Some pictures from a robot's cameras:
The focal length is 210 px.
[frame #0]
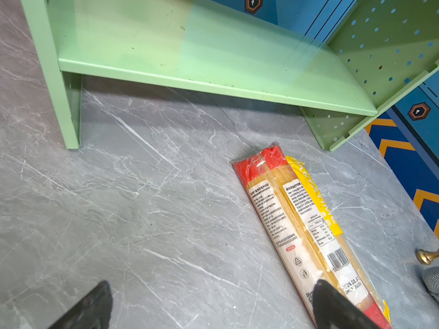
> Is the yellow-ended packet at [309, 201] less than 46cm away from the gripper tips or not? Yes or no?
Yes.
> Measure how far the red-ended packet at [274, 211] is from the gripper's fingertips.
Straight-line range from the fingertips to the red-ended packet at [274, 211]: 23cm.
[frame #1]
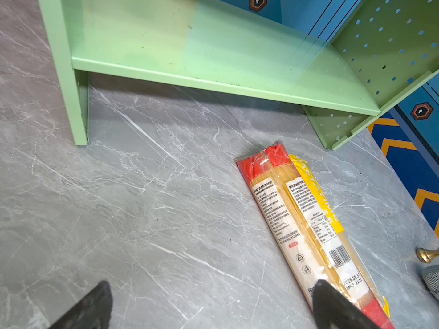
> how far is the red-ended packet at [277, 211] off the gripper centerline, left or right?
Seen from the wrist camera, the red-ended packet at [277, 211] is offset from the fingertips by 10cm right.
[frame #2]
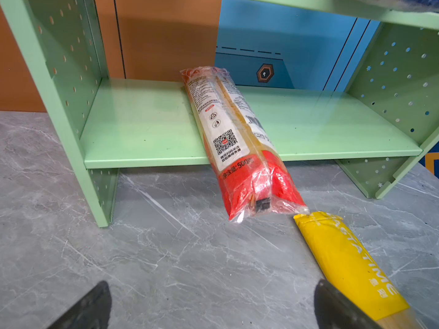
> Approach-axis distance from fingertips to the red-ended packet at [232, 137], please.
The approach-axis offset between the TCP and the red-ended packet at [232, 137] is 15cm.
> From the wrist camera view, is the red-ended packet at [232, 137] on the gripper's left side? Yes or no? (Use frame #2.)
No.
